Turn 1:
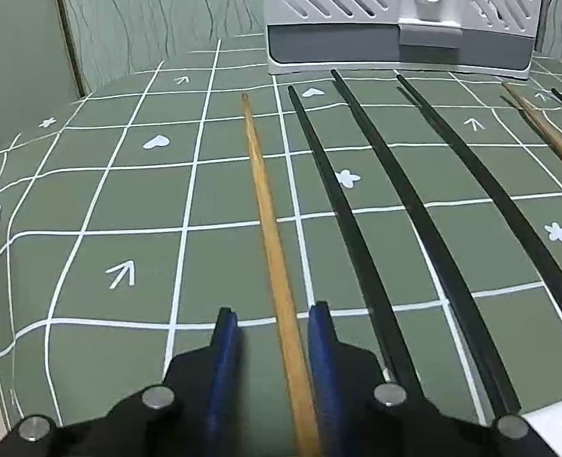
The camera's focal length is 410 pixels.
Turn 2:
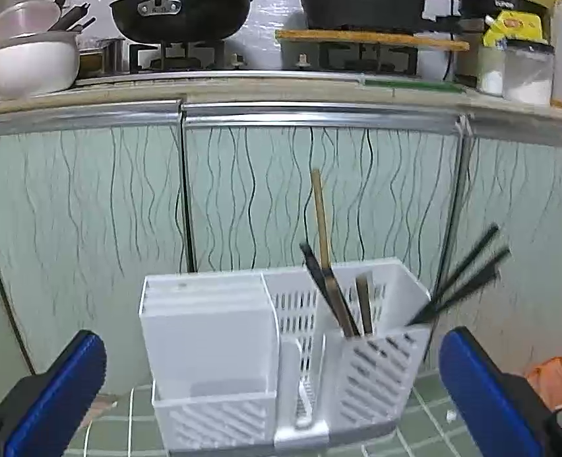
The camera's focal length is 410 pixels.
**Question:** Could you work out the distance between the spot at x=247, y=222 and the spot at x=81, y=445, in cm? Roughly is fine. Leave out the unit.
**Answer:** 43

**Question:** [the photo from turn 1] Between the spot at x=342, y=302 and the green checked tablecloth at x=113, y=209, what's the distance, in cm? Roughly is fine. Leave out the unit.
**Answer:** 11

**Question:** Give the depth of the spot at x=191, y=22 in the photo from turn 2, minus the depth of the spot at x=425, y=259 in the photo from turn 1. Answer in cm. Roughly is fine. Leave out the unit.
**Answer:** 58

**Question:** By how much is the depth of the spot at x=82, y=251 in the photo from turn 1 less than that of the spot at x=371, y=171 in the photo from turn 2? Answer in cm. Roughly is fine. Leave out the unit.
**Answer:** 47

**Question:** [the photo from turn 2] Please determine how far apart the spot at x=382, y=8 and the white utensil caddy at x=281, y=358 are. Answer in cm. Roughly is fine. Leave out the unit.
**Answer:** 71

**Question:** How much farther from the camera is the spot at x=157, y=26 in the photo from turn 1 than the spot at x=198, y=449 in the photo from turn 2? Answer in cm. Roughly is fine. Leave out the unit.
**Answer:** 33

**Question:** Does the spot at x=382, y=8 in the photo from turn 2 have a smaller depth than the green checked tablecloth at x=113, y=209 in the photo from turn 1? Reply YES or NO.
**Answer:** NO

